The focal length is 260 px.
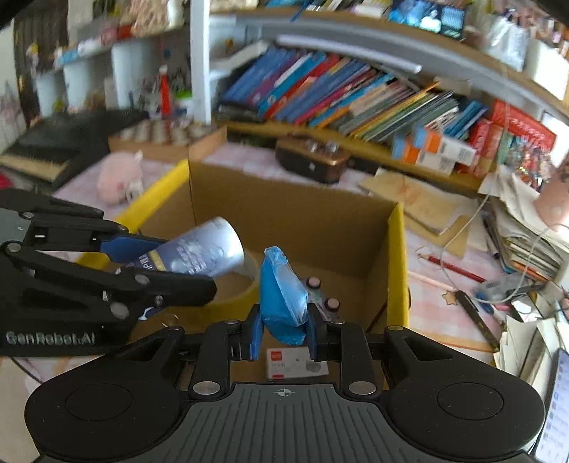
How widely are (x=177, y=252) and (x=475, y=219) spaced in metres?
0.54

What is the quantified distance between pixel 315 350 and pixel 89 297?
0.08 metres

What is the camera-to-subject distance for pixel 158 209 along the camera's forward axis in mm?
250

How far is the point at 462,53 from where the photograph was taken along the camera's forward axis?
31.2cm

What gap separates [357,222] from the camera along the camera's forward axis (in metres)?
0.27

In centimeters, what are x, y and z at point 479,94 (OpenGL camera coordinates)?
(47.5, 37.2, -44.0)

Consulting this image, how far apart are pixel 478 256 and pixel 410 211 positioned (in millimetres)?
149

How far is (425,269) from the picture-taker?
0.34 m

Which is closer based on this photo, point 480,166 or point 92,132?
point 480,166

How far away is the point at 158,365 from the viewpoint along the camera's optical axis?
0.200 ft

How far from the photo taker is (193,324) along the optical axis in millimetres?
257

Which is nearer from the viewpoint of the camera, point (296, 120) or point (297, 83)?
point (297, 83)

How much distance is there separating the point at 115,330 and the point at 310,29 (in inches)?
28.34

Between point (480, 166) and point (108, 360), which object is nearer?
point (108, 360)

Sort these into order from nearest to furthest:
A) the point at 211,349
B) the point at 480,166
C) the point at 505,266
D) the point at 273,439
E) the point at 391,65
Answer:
the point at 273,439 → the point at 211,349 → the point at 505,266 → the point at 391,65 → the point at 480,166

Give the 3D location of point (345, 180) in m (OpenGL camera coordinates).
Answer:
(0.117, 0.130, -0.502)

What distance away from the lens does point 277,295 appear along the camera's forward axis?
4.96 inches

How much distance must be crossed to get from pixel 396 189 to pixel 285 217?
299 mm

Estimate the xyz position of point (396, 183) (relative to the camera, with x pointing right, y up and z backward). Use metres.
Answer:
(0.225, 0.128, -0.497)

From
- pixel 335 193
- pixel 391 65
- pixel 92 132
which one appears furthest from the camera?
pixel 92 132

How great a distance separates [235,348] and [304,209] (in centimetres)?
20.7

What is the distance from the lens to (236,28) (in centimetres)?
57.5

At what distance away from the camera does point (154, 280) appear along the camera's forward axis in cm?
10.9
